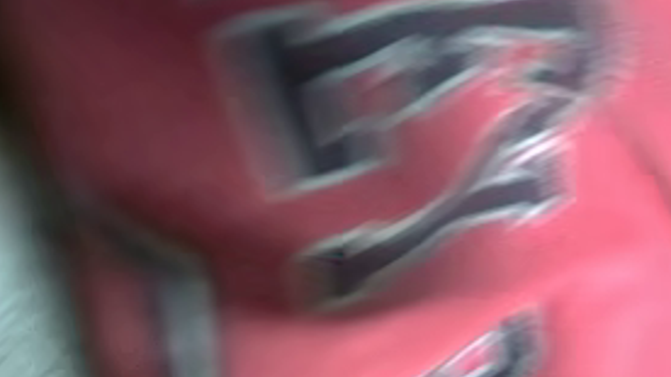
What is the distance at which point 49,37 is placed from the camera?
0.083 meters

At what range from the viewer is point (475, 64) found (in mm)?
93

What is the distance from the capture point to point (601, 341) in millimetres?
141

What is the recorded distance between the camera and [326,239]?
96 millimetres

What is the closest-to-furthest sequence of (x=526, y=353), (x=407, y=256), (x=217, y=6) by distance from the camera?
(x=217, y=6), (x=407, y=256), (x=526, y=353)

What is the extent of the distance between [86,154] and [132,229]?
0.011m

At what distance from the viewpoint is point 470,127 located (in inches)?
3.85

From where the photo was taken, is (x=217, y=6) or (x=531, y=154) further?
(x=531, y=154)

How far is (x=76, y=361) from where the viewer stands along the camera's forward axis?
13.7 cm

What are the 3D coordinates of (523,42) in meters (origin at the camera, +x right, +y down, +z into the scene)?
(0.023, -0.018, 0.096)

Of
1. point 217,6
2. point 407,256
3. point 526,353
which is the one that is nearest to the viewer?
point 217,6

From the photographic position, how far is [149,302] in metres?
0.101

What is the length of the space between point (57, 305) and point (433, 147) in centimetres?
7.3

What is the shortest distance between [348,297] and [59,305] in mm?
57

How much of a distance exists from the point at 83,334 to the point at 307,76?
74mm

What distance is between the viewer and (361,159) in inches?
3.64

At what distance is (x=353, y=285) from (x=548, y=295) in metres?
0.040

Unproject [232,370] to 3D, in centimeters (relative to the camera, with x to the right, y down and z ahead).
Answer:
(-1.4, 2.5, 10.5)

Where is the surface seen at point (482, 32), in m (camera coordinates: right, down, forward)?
(0.017, -0.018, 0.092)

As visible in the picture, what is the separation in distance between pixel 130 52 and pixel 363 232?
1.37 inches

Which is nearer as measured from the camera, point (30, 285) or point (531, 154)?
point (531, 154)

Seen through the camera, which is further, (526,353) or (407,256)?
(526,353)

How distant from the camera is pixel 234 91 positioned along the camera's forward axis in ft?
0.279
